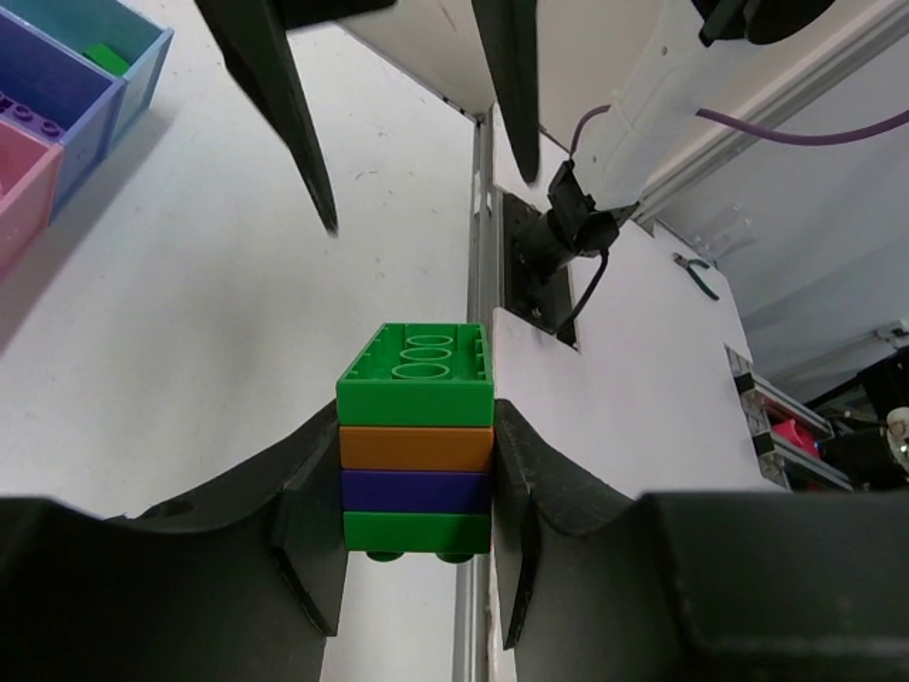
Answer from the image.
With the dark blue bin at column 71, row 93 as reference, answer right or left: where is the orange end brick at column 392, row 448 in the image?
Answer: Right
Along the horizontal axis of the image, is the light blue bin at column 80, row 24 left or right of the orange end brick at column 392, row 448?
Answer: Left
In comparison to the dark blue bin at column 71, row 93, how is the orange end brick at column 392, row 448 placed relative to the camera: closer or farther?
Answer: Closer
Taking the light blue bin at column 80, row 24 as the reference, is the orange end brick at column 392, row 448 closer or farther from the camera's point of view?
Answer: Closer
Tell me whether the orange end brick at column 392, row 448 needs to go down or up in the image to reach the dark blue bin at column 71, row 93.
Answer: Up
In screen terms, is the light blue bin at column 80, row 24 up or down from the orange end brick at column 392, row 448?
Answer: Up
